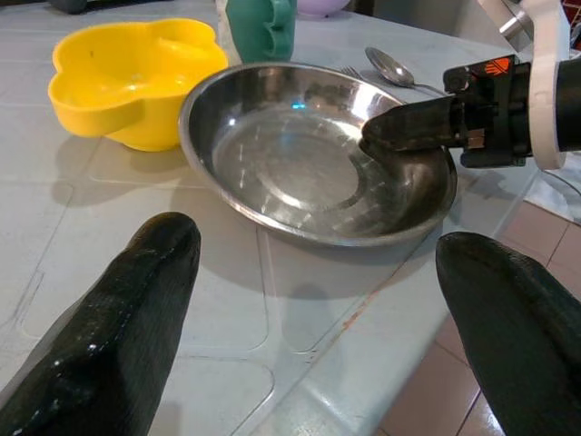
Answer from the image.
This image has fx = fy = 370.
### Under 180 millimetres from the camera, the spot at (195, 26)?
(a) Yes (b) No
b

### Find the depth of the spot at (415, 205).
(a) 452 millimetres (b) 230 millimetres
b

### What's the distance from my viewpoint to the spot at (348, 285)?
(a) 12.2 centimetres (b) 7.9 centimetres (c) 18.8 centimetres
c

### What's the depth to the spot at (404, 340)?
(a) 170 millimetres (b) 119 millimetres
a

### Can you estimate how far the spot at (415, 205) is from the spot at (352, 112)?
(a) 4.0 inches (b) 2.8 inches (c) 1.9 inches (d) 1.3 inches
a

